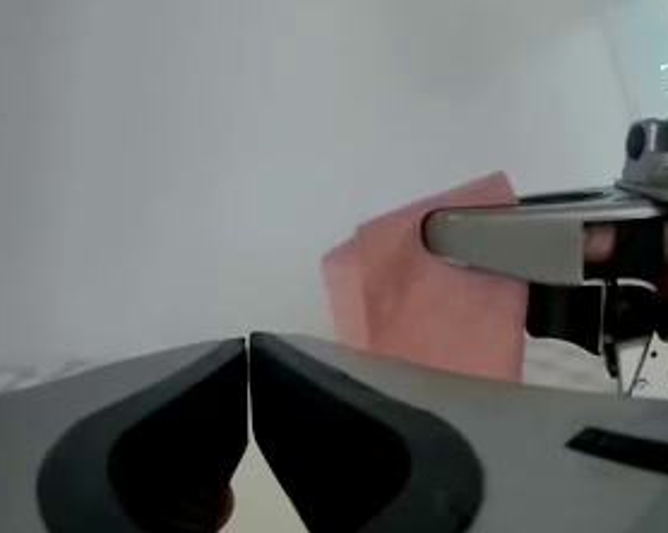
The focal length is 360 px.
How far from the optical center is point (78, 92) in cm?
56.0

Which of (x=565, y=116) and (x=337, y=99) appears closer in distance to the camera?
(x=337, y=99)

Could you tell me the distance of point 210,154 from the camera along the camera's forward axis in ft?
2.228

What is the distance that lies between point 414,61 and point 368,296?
0.841m

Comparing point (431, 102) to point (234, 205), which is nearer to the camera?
point (234, 205)

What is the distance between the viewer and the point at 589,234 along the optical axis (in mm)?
147

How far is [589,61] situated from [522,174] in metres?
0.645

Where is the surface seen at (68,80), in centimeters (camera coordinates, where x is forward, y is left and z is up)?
(54.8, 54.6, 35.8)

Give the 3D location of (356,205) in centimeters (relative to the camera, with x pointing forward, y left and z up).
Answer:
(80.6, -5.2, 13.3)

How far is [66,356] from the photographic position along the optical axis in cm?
62.6

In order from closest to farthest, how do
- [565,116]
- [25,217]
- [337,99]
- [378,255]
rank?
[378,255] < [25,217] < [337,99] < [565,116]

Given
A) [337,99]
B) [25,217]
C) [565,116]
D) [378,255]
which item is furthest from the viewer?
[565,116]

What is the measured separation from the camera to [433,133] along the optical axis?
0.864 metres

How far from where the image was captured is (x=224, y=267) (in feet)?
2.356

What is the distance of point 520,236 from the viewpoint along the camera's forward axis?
0.164m

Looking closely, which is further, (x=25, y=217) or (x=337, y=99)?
(x=337, y=99)

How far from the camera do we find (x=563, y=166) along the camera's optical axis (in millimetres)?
1056

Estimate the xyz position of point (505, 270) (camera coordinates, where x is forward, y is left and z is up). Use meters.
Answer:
(0.173, -0.080, -0.004)

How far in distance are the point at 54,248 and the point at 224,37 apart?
1.921 ft

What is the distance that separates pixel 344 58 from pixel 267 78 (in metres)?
0.201

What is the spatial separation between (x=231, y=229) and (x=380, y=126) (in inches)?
16.48

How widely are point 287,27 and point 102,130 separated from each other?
48.4 cm

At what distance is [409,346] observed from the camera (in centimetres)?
19.9
